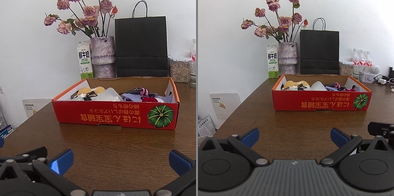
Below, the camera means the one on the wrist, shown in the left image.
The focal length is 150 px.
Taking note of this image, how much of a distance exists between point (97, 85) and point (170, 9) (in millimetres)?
568

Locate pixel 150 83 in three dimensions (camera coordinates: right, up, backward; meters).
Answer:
(0.187, 0.055, -0.507)

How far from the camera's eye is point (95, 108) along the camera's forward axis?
1.166ft

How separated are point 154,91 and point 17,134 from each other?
498 millimetres

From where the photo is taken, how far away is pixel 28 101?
50.74 inches

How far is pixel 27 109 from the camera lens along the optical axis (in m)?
1.34

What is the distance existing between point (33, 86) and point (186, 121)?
1178 millimetres

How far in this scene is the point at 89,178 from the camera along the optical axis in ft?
0.73

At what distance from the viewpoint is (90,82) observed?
59.6cm

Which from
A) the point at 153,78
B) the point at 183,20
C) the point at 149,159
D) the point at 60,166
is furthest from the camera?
the point at 183,20

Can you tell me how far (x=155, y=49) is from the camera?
2.059 ft

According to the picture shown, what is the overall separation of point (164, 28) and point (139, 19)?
0.419ft

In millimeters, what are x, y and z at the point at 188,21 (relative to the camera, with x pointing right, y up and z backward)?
(450, 430, -593)

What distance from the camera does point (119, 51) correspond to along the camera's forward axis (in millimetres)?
706

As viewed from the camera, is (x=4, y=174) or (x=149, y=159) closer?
(x=4, y=174)

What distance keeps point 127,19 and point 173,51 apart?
302 millimetres

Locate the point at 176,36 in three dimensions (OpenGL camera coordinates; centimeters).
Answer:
(40.1, 34.5, -65.3)

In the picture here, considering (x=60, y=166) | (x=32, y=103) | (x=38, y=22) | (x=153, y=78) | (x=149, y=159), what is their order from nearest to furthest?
(x=60, y=166) → (x=149, y=159) → (x=153, y=78) → (x=38, y=22) → (x=32, y=103)

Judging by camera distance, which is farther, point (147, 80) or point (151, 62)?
point (151, 62)

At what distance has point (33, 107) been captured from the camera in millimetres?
1290

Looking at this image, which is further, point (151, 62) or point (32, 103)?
point (32, 103)

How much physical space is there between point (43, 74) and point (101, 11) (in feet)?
2.27

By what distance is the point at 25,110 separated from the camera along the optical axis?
1364mm
